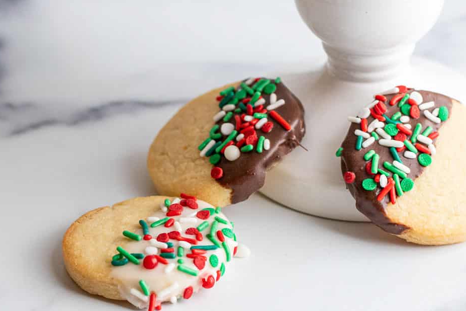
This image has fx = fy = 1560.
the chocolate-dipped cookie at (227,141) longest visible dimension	2.4 in
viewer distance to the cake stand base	22.3 in
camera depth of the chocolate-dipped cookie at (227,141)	22.0 in
